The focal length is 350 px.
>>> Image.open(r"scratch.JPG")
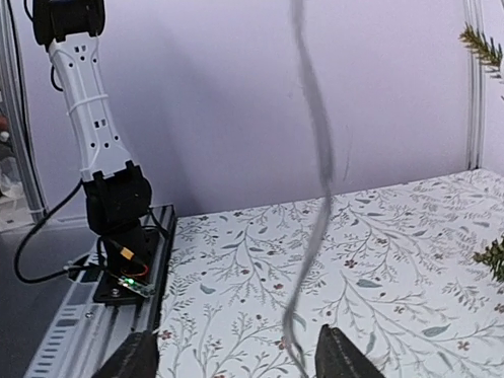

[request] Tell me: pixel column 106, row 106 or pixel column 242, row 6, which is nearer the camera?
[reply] pixel column 106, row 106
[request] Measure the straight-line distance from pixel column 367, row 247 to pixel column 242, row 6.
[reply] 47.6 cm
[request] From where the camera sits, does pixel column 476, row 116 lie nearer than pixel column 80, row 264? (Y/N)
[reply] N
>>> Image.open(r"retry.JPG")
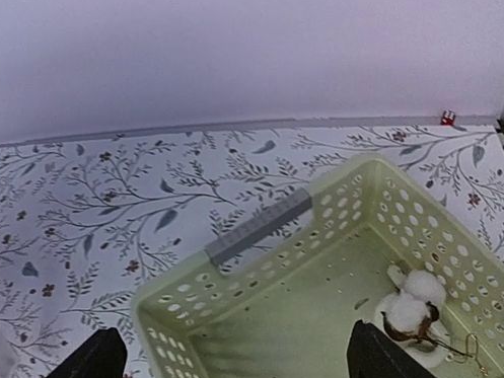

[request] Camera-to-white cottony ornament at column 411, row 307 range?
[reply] 21.4 cm
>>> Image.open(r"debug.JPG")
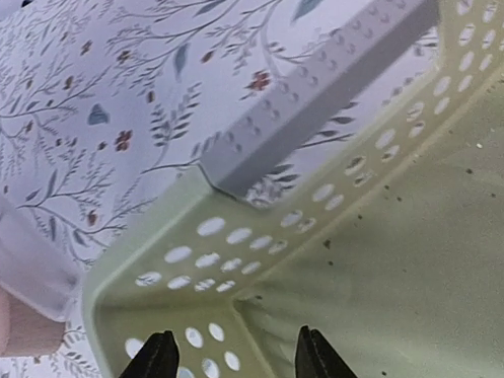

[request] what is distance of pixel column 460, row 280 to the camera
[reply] 12.5 cm
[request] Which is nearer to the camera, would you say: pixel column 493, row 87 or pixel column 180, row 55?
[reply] pixel column 493, row 87
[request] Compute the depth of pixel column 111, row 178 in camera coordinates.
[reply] 23.0 cm
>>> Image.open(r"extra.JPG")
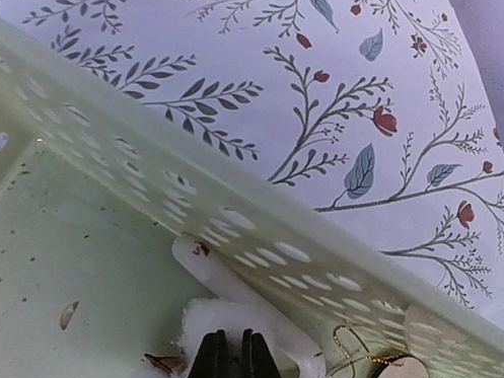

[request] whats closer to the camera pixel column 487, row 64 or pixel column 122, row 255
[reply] pixel column 122, row 255
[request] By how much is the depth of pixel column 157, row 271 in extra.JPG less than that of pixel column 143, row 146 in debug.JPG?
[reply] 8.8 cm
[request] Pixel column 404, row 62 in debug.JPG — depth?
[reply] 15.4 cm
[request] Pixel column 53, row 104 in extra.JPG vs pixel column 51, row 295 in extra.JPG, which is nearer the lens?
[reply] pixel column 53, row 104 in extra.JPG
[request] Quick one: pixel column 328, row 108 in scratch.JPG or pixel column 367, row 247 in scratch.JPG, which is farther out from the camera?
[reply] pixel column 328, row 108 in scratch.JPG
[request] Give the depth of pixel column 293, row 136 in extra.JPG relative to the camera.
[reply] 16.2 cm
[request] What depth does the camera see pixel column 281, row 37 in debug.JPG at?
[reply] 19.2 cm
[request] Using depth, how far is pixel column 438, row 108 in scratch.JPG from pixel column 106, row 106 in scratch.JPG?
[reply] 68.7 cm
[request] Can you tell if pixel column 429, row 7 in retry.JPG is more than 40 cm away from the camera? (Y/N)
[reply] N
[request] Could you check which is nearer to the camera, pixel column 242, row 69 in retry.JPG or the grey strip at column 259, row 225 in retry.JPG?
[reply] the grey strip at column 259, row 225 in retry.JPG
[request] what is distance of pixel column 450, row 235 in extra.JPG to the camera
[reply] 17.2 cm
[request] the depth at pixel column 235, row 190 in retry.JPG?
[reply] 35.9 cm
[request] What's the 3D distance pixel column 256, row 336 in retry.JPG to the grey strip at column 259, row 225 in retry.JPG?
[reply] 9.8 cm
